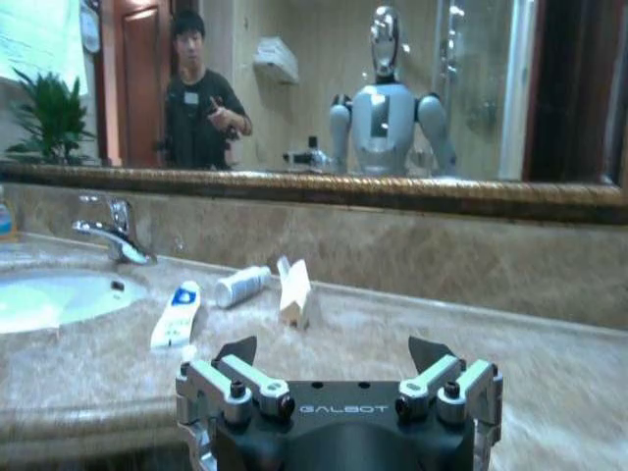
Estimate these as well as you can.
[request] Depth-wise, point 148,28 or point 342,185: which comes first?
[reply] That's point 342,185.
[request] Distance of point 119,426 relative to point 342,185?
[reply] Roughly 479 millimetres in a straight line.
[request] closest to cam between point 74,89 and point 154,34?
[reply] Point 74,89 is nearer the lens.
[request] What's the distance from my viewpoint to point 69,217?
[reply] 985 millimetres or so.
[request] Could you tell me how far apart point 74,89 and point 239,237 really are?
[reply] approx 1068 millimetres
[request] What depth would a depth sensor at the camera report for point 119,426?
[reply] 310 millimetres from the camera.
[request] Tell me the distance from the camera to point 239,237.
[reply] Depth: 768 millimetres.
[request] Between point 69,217 and point 148,28, how far is it?
[reply] Somewhere around 1904 millimetres.
